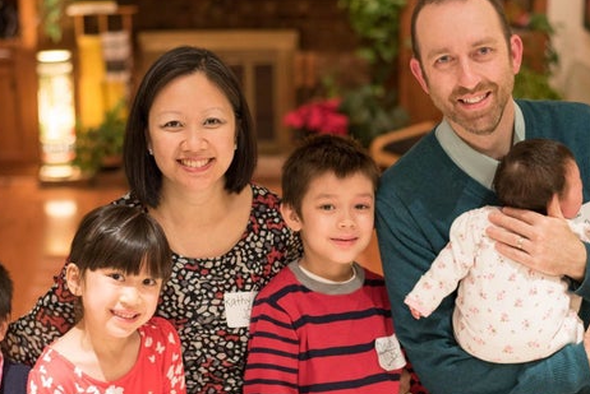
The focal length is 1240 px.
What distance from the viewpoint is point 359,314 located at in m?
2.44

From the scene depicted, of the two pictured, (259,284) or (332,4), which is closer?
(259,284)

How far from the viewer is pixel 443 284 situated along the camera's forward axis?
231 cm

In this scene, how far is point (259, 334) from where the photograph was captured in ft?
7.86

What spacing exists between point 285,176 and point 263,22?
5.72 metres

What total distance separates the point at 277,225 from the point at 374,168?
0.26 meters

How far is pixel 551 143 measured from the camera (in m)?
2.27

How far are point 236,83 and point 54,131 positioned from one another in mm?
5279

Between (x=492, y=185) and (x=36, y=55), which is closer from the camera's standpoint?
(x=492, y=185)

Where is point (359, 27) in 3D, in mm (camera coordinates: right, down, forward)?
(399, -1050, 7726)

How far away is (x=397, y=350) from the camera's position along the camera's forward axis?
7.98 feet

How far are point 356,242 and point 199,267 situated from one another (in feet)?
1.10

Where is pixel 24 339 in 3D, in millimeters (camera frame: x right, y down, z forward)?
(-535, 283, 2444)

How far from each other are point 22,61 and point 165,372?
5.63 meters

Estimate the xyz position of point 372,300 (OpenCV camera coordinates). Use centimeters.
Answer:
(15, 21, 247)

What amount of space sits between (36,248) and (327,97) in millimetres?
2473

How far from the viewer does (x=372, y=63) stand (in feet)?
26.4

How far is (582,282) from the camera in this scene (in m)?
2.28

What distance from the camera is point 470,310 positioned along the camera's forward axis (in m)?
2.29

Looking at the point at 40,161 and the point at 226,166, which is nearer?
the point at 226,166

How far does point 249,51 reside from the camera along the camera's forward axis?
810cm
